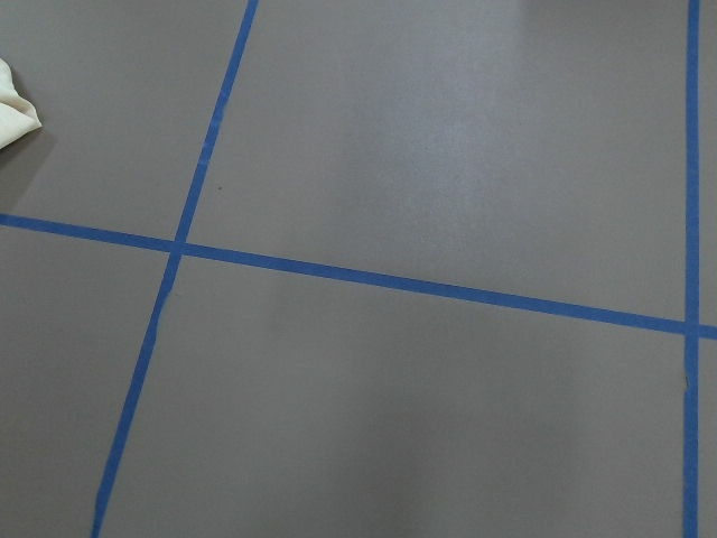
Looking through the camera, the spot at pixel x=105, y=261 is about 42 cm away.
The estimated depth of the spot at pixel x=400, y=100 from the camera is 45 cm.
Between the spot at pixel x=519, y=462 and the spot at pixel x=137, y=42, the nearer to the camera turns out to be the spot at pixel x=519, y=462.
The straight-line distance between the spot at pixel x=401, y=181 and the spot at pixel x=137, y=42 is 29 cm.
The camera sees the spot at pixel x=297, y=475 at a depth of 37 cm.
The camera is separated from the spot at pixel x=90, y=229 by 43 cm.
